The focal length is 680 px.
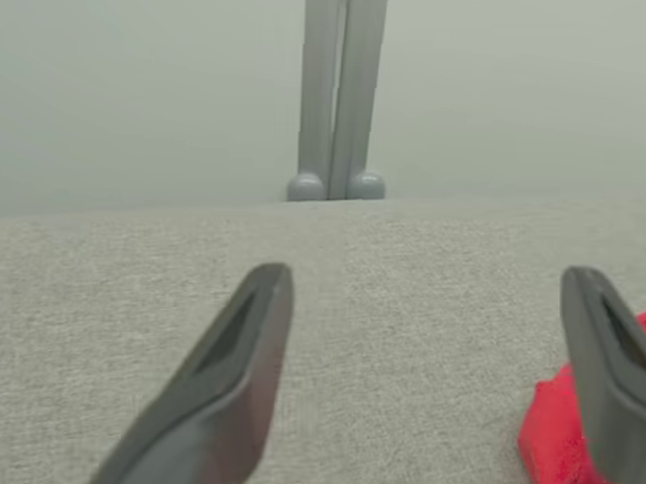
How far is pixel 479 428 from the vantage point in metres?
0.250

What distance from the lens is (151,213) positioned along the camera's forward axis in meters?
0.389

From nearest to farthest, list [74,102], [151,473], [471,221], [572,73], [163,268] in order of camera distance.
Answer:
[151,473], [163,268], [471,221], [74,102], [572,73]

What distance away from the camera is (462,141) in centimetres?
73.5

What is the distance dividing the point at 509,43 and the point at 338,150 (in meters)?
0.211

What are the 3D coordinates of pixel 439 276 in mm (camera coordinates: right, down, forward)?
(60, 17, 341)

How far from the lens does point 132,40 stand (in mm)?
614

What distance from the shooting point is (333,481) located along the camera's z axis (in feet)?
0.747

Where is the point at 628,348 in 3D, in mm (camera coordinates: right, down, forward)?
(40, 14, 84)

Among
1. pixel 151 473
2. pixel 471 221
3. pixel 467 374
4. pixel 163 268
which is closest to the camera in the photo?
pixel 151 473

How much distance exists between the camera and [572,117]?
743 mm

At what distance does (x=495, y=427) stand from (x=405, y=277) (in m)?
0.104

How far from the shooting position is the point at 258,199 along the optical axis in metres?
0.716

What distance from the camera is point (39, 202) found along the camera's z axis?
0.677m

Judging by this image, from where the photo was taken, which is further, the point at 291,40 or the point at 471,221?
the point at 291,40

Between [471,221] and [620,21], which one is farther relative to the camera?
[620,21]

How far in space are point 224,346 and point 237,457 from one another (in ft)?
0.049

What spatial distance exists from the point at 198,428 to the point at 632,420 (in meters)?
0.050

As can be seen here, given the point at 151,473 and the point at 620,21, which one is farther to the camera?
the point at 620,21

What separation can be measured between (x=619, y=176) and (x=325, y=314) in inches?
24.73

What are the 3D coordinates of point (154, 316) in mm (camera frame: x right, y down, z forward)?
(-72, 32, 301)

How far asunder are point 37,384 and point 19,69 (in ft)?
1.417

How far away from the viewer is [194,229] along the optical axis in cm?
37.4
